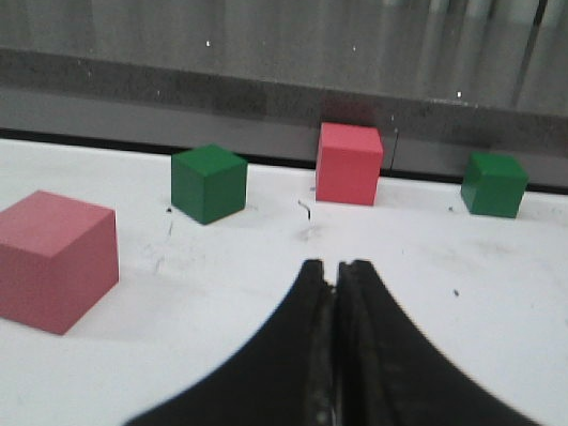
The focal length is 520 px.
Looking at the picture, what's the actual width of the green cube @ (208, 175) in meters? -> about 0.064 m
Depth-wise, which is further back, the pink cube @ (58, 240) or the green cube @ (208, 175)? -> the green cube
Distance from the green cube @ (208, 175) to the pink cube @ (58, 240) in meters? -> about 0.141 m
